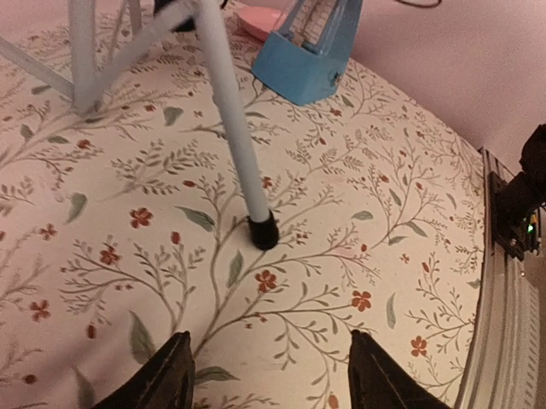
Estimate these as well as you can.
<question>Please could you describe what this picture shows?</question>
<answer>A view from above a gripper shows a surface covered in a flower-and-leaf print, with a white tubular frame with a black-tipped leg, a light blue object and a pink item towards the top.</answer>
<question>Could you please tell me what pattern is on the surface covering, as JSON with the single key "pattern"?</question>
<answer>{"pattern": "floral"}</answer>
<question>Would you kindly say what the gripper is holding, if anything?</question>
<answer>Nothing; it's empty</answer>
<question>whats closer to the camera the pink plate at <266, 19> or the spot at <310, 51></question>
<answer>the spot at <310, 51></answer>
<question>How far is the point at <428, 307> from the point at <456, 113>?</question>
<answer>around 0.490m</answer>
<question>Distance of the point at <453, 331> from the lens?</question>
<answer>around 0.202m</answer>
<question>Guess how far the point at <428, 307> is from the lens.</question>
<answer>around 0.212m</answer>
